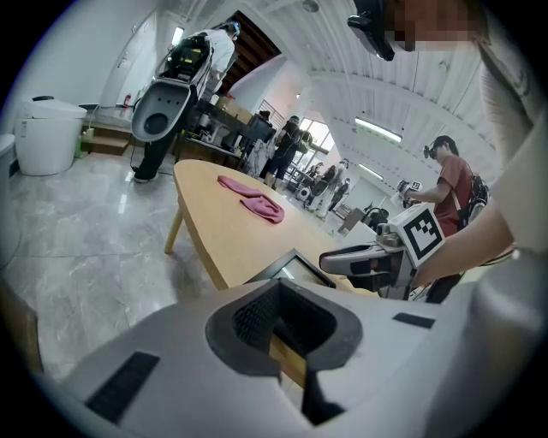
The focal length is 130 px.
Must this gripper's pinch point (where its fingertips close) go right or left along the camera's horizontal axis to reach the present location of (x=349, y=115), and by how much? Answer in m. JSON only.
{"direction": "right", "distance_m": 1.994}

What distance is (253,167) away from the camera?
7.693 feet

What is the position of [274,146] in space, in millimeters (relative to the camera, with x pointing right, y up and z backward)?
(-34, 1323, -2234)

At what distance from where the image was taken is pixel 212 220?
0.689ft

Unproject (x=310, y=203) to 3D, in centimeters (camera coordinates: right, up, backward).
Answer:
(87.8, 37.3, -326.1)

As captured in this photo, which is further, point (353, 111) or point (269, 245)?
point (353, 111)

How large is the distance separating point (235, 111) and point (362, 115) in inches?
118.95

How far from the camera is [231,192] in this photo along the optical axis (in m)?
0.359

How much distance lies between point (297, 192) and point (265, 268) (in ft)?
13.360

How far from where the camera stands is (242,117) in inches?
72.49

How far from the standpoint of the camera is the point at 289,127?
193.8 centimetres

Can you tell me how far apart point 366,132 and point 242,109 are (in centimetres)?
345.0

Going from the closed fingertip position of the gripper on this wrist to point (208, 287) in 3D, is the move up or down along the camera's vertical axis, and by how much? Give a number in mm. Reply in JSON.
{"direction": "down", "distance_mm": 265}

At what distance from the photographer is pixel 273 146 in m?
2.231

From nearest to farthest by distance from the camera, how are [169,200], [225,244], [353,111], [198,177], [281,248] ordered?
[225,244], [281,248], [198,177], [169,200], [353,111]

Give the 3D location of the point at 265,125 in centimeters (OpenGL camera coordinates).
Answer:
(-23.2, 206.6, -253.1)

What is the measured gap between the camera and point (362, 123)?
2.294 m

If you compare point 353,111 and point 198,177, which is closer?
point 198,177

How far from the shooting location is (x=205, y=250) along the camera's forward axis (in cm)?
15.6

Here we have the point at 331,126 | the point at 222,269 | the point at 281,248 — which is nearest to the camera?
the point at 222,269

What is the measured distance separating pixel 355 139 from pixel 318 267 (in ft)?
16.892

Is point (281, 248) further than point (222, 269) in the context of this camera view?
Yes

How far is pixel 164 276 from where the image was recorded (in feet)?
1.384

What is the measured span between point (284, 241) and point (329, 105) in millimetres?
4352

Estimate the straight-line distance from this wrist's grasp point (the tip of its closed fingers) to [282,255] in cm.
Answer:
12.8

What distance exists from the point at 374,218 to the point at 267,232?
129.21 inches

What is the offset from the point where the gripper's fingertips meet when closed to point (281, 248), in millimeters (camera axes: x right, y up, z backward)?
(2, -9, -145)
